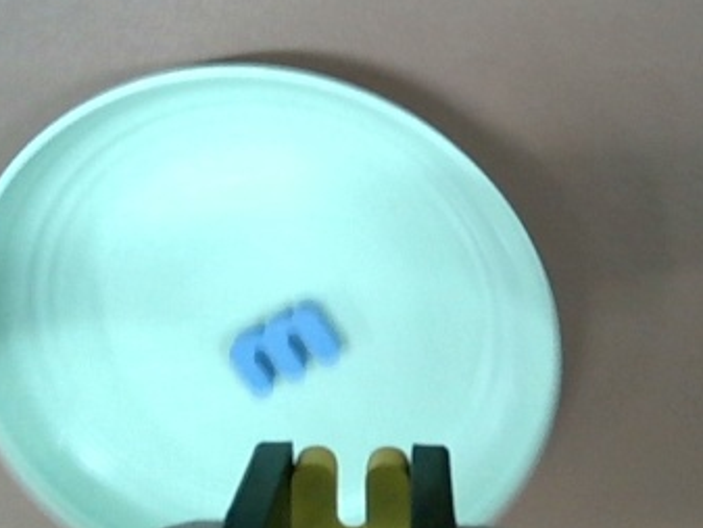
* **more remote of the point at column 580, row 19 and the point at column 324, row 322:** point at column 324, row 322
